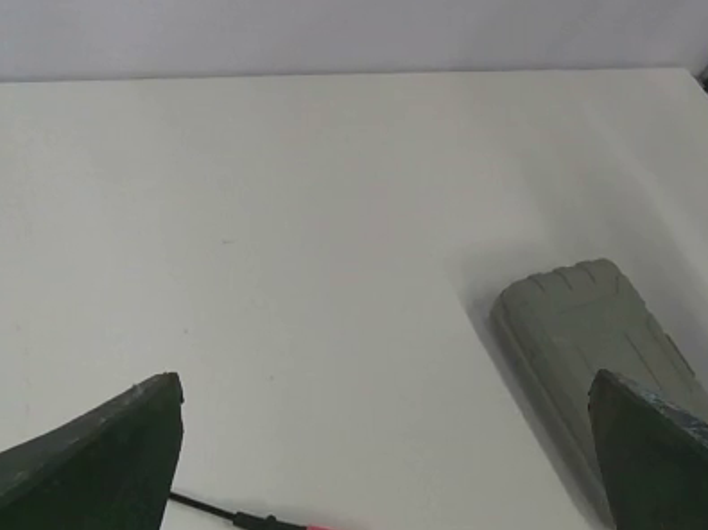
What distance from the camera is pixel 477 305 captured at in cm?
55.0

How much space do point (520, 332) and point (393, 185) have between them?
0.176 metres

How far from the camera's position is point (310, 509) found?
0.419 metres

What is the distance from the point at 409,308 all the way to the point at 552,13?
36.1 cm

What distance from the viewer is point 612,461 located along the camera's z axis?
0.425ft

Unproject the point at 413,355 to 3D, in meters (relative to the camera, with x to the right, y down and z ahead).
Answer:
(0.044, 0.067, 0.507)

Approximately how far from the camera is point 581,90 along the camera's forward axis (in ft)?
2.549

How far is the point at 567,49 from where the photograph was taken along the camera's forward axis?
0.748 meters

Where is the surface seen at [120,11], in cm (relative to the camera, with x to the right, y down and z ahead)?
(-16.9, -18.4, 52.2)

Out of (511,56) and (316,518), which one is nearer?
(316,518)

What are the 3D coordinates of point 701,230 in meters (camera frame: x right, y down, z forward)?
(0.357, -0.036, 0.692)

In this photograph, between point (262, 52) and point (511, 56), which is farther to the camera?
point (511, 56)

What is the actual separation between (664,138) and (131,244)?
0.589m

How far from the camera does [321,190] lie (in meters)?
0.575

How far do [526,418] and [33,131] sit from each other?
1.378 ft

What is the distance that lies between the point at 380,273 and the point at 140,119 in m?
0.226

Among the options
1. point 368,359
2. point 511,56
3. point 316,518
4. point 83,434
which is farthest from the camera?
point 511,56

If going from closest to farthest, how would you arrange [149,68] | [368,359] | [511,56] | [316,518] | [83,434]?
[83,434] < [316,518] < [368,359] < [149,68] < [511,56]

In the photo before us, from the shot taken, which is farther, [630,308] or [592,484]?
[630,308]

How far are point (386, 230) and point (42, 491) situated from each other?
1.602 feet

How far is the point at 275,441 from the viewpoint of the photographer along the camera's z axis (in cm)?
43.9

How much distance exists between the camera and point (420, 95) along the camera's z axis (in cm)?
68.5

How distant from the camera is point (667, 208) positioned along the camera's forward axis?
0.697m
